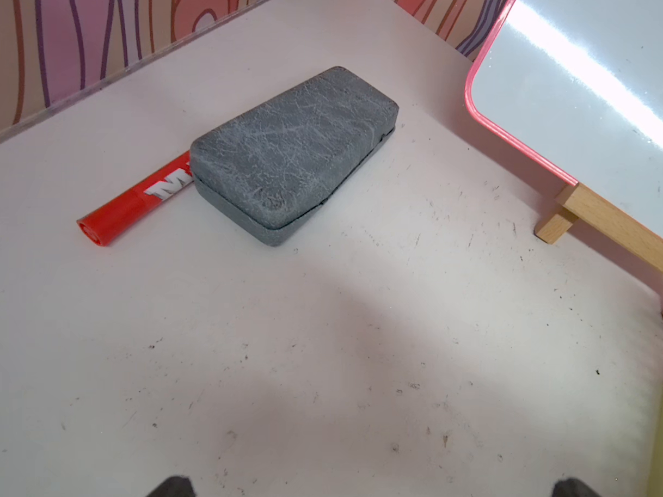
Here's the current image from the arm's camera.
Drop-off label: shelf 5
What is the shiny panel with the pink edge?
A small whiteboard
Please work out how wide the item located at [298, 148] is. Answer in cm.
7.3 centimeters
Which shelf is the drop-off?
The drop-off is shelf 5.
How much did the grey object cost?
I can't tell its price from the photo.
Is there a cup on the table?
No, there is no cup on the table.
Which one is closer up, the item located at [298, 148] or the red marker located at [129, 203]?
The red marker
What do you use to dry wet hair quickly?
A hair dryer
